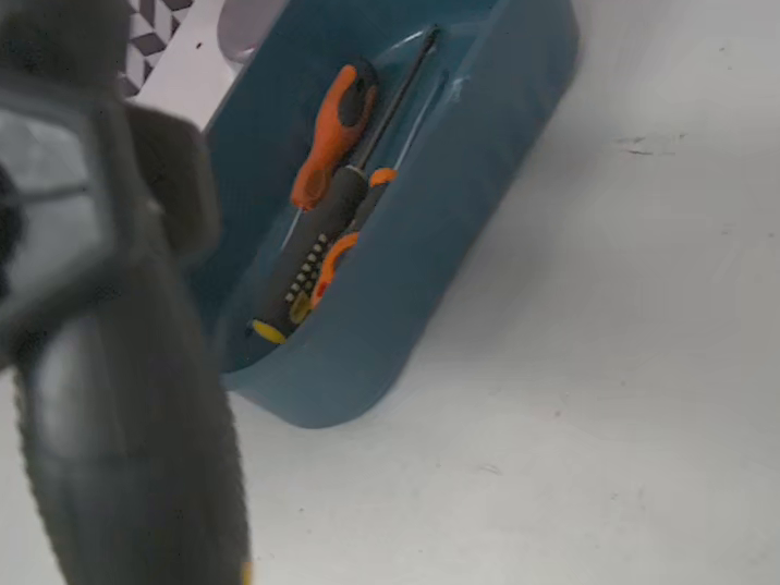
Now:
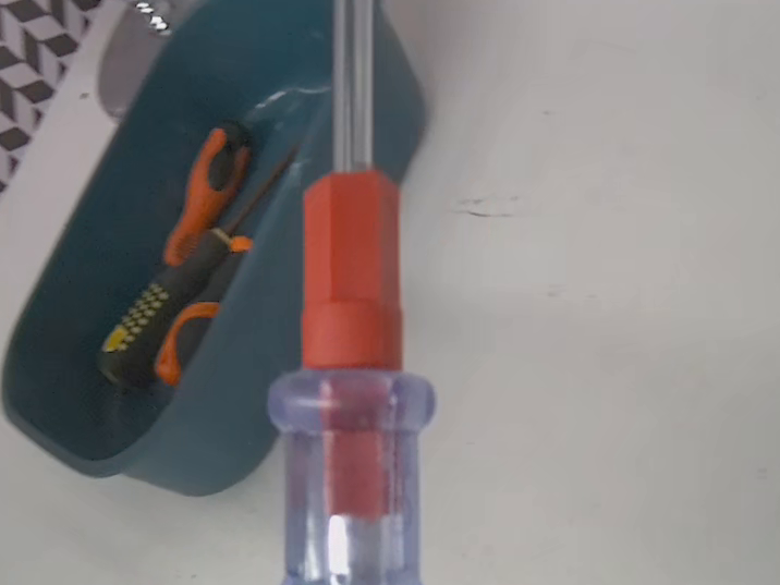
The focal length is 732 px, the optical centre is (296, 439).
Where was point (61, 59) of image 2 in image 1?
[175, 14]
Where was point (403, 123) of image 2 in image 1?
[557, 57]
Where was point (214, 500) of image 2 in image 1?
[332, 434]
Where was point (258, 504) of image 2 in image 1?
[379, 442]
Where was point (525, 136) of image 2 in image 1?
[697, 73]
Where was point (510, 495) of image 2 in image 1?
[671, 437]
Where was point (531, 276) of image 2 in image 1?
[701, 214]
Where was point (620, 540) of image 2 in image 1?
out of view
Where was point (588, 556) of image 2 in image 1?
[765, 501]
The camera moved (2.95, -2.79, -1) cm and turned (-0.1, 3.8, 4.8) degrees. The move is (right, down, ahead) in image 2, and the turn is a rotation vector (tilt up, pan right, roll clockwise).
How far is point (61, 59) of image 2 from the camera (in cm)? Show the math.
Same point in image 1: (175, 14)
Lens distortion: small, but non-square pixels can throw off triangulation
Depth by eye ~ 64.2 cm
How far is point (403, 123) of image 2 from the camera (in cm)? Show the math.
Same point in image 1: (557, 57)
Lens distortion: small, but non-square pixels can throw off triangulation
Depth by eye ~ 32.7 cm
